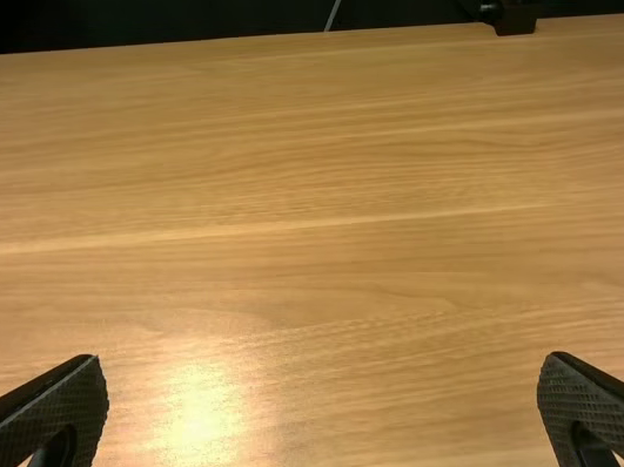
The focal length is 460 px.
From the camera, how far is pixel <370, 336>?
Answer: about 9.7 in
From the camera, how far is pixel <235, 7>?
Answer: about 22.8 in
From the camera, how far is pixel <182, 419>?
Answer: about 8.6 in
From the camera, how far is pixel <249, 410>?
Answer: about 8.7 in
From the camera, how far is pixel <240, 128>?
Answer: about 16.1 in
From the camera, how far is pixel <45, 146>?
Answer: about 15.8 in
